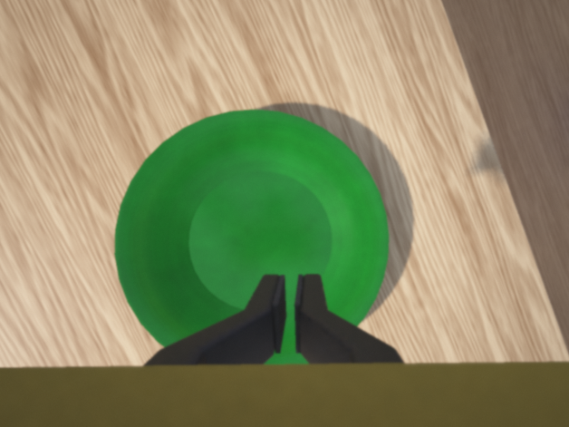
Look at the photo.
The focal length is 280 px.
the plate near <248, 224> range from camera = 22.7 cm.
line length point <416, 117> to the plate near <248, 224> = 17.1 cm.
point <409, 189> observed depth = 23.3 cm.
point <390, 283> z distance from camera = 23.5 cm.
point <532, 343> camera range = 23.8 cm.
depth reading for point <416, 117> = 23.2 cm.
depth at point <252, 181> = 22.7 cm.
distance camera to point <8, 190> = 22.8 cm.
